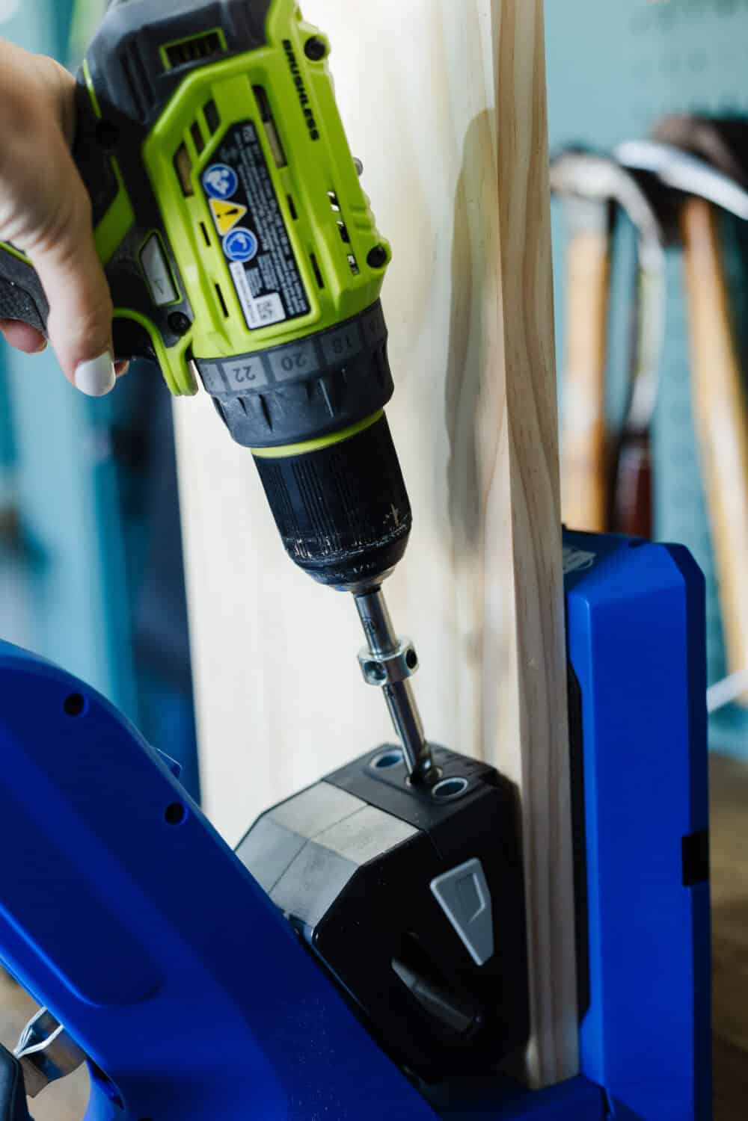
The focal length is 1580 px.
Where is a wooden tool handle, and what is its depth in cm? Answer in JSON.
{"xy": [586, 385], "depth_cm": 88.9}
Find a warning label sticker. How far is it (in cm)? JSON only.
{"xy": [253, 231], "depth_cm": 39.9}
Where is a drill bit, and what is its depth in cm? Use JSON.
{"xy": [395, 681], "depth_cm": 45.3}
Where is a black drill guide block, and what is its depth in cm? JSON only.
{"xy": [397, 908], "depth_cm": 44.5}
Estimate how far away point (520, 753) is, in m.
0.453
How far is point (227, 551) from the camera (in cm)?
56.2
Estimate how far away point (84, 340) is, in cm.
40.5
